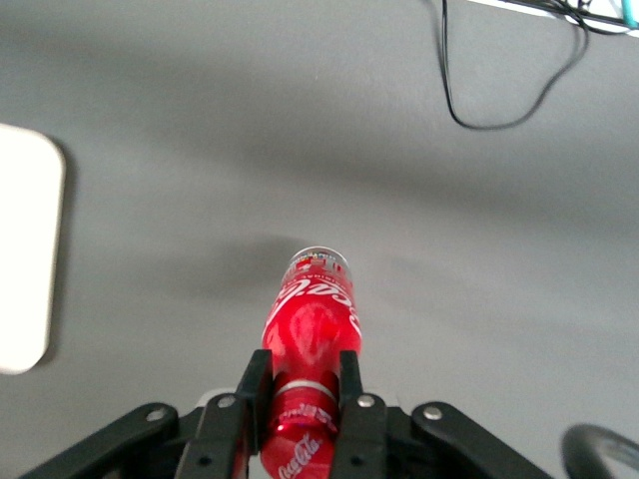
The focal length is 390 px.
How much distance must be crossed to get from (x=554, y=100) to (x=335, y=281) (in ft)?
1.076

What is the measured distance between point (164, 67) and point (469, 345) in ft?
1.430

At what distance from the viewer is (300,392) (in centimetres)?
13.1

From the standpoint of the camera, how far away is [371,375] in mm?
438

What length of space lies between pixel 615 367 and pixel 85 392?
0.612 metres

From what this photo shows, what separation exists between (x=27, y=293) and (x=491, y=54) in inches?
21.66

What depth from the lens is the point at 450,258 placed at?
41.2 cm

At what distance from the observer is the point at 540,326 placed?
1.398ft

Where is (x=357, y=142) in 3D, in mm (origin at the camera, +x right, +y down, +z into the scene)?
(34, -99, 389)

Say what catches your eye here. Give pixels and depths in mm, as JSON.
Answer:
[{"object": "tray", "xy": [25, 259], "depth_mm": 414}, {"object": "coke bottle", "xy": [312, 319], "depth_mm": 169}]

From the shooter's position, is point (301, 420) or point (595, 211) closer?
point (301, 420)

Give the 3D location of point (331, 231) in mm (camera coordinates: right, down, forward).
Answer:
(8, -9, 407)

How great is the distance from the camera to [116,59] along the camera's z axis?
376mm

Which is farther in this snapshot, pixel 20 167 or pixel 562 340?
pixel 562 340

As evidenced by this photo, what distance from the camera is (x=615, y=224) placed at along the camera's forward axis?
40.4cm

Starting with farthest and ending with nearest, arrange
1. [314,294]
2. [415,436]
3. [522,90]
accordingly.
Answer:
[522,90], [314,294], [415,436]

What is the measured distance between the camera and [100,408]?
44.8 centimetres

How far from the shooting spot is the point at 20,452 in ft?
1.507
